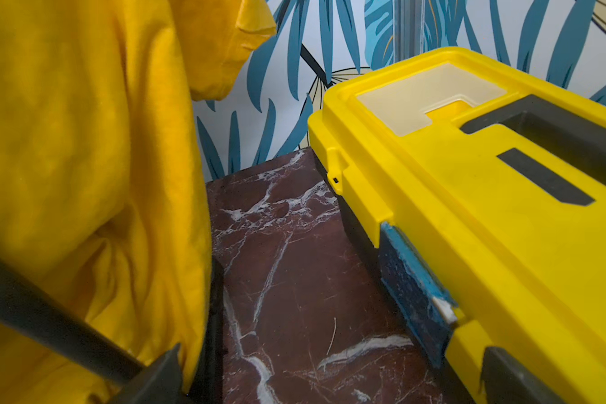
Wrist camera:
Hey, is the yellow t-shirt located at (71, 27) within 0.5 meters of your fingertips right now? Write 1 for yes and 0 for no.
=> 1
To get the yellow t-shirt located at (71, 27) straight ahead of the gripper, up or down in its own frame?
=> up
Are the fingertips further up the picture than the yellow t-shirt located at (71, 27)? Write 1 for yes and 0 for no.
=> 0
